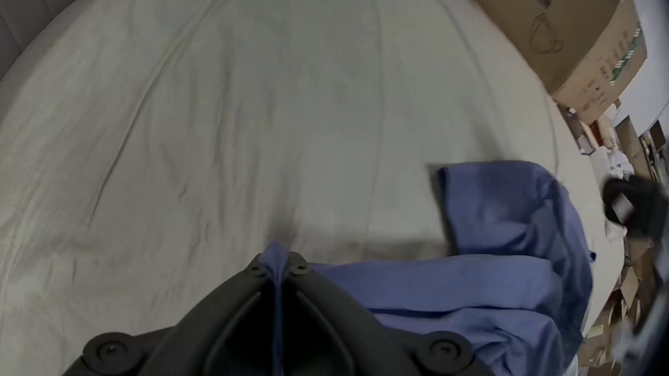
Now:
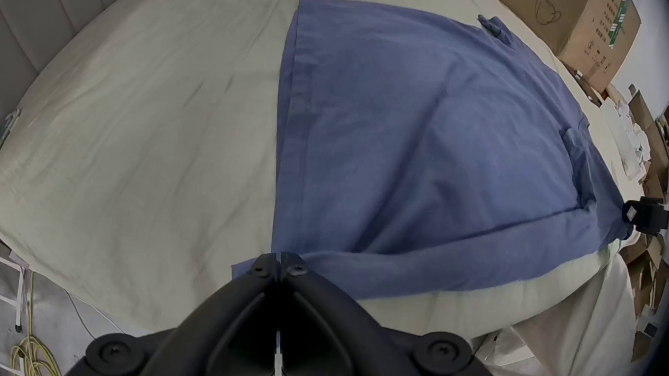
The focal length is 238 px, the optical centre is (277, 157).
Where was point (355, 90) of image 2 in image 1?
hidden
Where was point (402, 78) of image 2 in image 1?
hidden
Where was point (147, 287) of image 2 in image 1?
out of view
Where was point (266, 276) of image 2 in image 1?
on the gripper
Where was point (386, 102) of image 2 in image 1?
hidden
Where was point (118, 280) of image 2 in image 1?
out of view
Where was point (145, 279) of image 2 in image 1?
out of view
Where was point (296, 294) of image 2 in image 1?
on the gripper
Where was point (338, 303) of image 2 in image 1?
on the gripper
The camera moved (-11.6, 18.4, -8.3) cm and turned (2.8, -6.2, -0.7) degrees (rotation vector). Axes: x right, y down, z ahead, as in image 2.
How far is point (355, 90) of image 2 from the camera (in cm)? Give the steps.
Same point in image 1: hidden, so can't triangulate
Depth by eye ≈ 23.2 cm
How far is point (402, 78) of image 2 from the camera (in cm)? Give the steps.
Same point in image 1: hidden, so can't triangulate
Depth by eye ≈ 24.2 cm
